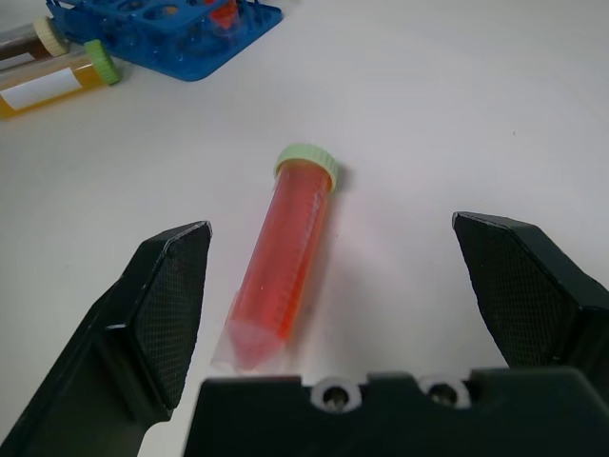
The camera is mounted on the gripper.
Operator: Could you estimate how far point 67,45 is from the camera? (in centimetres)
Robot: About 35 centimetres.
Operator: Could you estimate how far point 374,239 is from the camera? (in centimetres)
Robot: About 19 centimetres.
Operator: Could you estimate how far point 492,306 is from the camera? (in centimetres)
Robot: About 8 centimetres.
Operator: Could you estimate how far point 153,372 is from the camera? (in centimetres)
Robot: About 6 centimetres.
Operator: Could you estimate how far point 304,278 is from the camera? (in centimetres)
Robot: About 17 centimetres.
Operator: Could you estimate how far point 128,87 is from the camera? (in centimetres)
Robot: About 31 centimetres.
